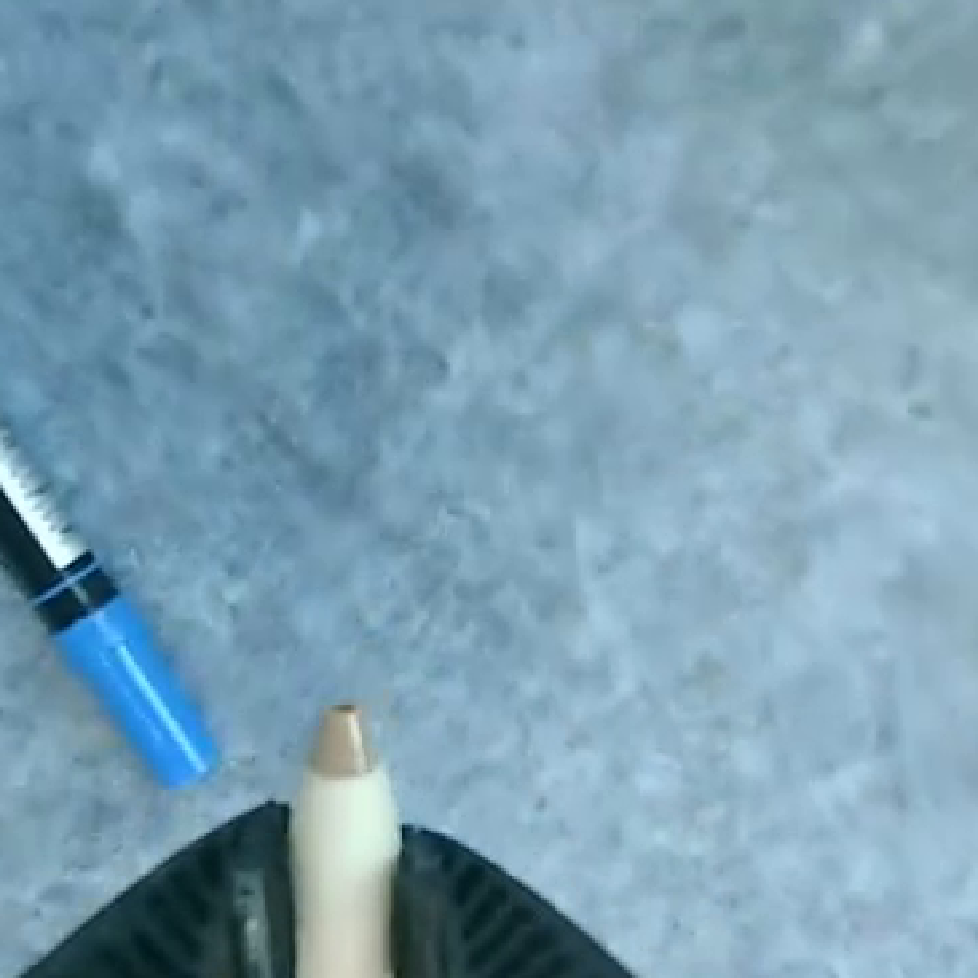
What size is the blue cap at pixel x=111, y=652 along its longest edge? Give it in cm.
Answer: 2.5 cm
The blue cap at pixel x=111, y=652 — depth? Give it in cm.
Answer: 14.8 cm
